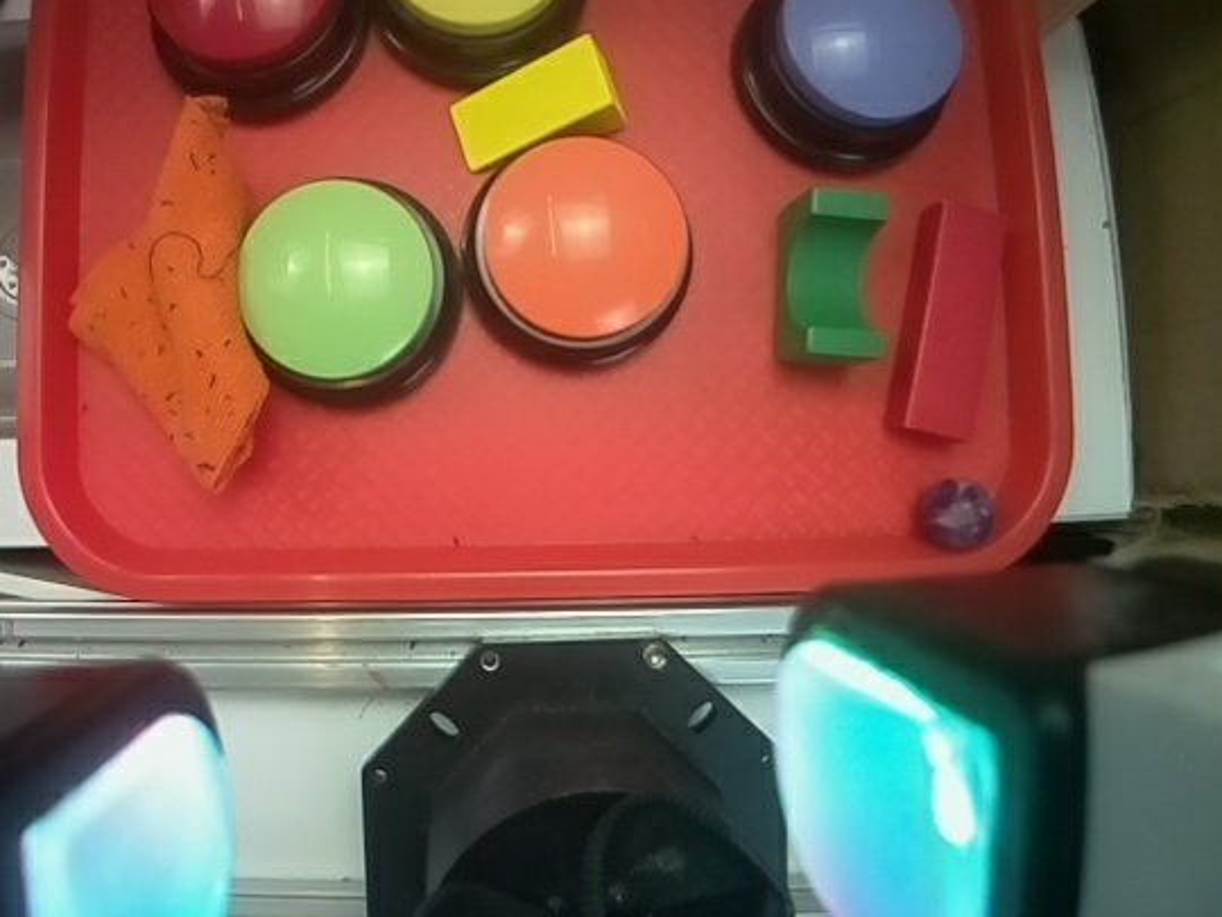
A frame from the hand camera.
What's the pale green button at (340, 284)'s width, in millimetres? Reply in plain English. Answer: The pale green button at (340, 284) has a width of 72 millimetres.
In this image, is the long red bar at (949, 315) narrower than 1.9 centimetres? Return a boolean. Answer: False
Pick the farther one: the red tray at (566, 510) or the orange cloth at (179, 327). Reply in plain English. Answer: Of the red tray at (566, 510) and the orange cloth at (179, 327), the camera is farther from the red tray.
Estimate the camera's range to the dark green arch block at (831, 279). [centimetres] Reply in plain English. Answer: In this image, the depth of the dark green arch block at (831, 279) is roughly 28.2 centimetres.
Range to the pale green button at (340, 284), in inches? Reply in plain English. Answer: Measured from the camera, the pale green button at (340, 284) is 10.1 inches away.
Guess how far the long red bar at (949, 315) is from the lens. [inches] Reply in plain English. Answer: The long red bar at (949, 315) is at a depth of 11.0 inches.
